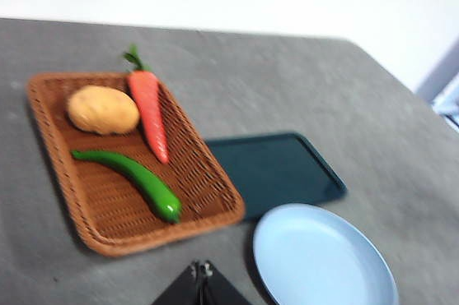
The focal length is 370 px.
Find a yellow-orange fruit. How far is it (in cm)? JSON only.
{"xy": [102, 111], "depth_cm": 48.0}
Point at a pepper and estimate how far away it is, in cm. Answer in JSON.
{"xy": [133, 174], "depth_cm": 46.0}
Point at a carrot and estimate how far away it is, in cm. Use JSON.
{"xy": [150, 102], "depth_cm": 51.8}
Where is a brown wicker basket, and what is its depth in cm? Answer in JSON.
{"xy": [203, 168], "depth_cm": 48.1}
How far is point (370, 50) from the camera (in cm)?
121.2
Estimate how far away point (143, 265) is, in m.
0.42
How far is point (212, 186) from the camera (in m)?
0.47
